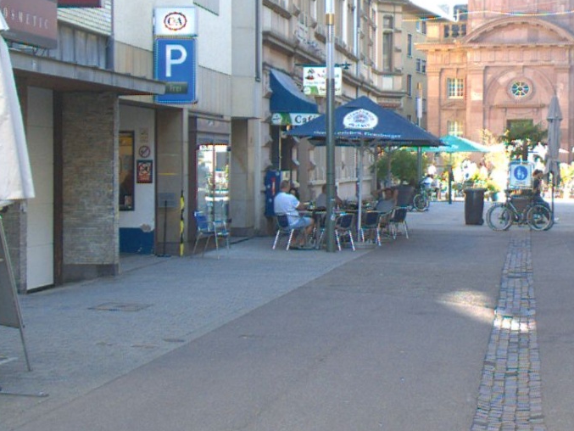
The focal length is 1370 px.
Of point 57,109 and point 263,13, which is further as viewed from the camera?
point 263,13

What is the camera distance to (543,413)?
367 inches

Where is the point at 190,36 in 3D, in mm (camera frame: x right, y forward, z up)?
(-1578, 22642, 2800)

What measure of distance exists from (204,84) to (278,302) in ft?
33.5

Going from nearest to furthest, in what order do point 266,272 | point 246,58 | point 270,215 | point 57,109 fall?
point 57,109
point 266,272
point 246,58
point 270,215

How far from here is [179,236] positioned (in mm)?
24967

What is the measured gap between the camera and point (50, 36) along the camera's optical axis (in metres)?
15.3

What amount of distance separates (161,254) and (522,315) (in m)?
9.81

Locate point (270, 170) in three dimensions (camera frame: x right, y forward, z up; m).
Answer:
(-0.40, 32.39, 1.01)

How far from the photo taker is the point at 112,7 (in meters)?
20.0

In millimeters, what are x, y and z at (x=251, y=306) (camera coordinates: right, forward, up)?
(-411, 16199, -1016)

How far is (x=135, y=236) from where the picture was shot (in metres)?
25.1

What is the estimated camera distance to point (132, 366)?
11.2 m

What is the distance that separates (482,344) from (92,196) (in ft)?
28.2

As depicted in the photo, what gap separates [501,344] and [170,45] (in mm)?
10774

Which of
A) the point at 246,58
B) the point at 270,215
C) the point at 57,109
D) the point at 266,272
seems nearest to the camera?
the point at 57,109

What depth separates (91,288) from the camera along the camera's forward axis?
1865cm

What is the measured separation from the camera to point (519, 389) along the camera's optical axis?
1049 cm

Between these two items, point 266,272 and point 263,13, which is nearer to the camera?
point 266,272

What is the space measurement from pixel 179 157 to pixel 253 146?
629 cm

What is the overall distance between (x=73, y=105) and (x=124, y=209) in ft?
16.7

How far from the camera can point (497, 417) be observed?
9275 millimetres
